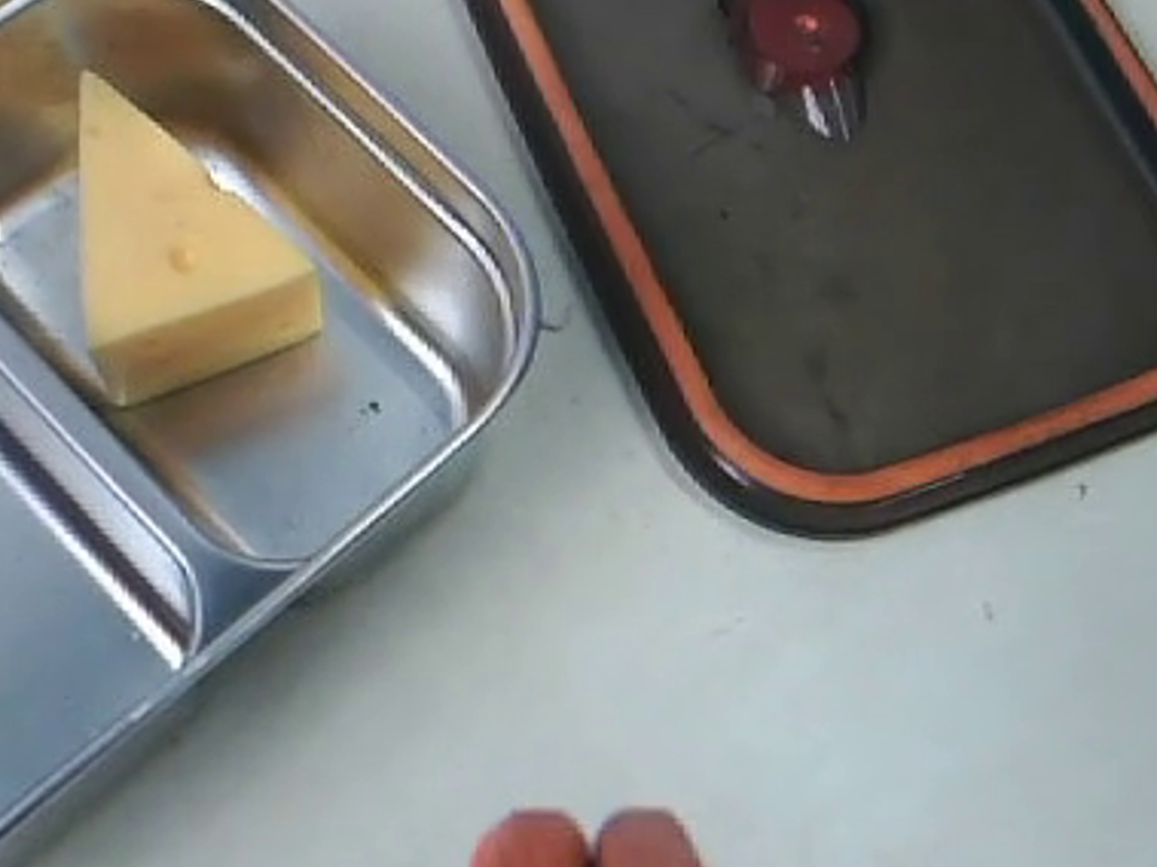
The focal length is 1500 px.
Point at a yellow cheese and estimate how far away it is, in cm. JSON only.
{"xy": [199, 291], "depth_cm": 32.4}
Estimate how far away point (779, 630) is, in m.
0.341
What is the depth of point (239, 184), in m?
0.369
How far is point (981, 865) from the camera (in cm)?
32.5
